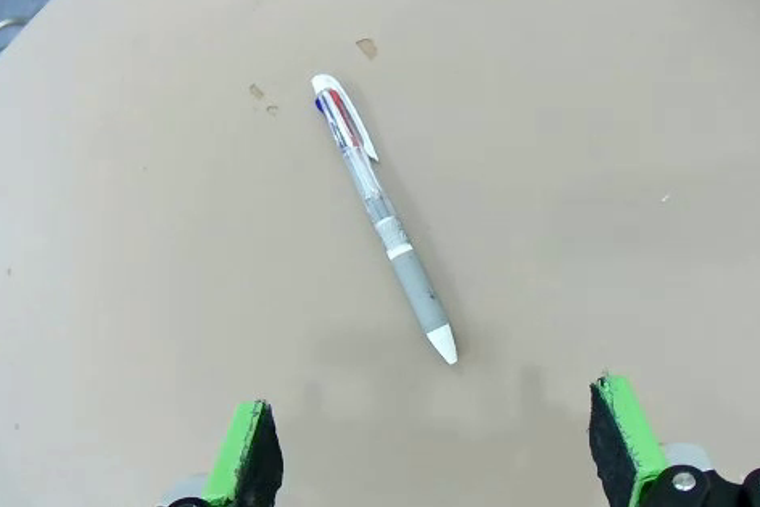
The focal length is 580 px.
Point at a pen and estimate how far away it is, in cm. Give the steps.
Pixel: (384, 218)
Edges: (321, 74), (456, 363)
Apparent size = √((456 − 321)² + (363 − 74)²) = 319 px
Real size ≈ 14.3 cm
Distance from the camera = focal length × real size ÷ apparent size = 580 × 14.3 ÷ 319 = 26.0 cm
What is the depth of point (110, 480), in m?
0.268
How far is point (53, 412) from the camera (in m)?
0.278
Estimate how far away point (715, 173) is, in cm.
23.3
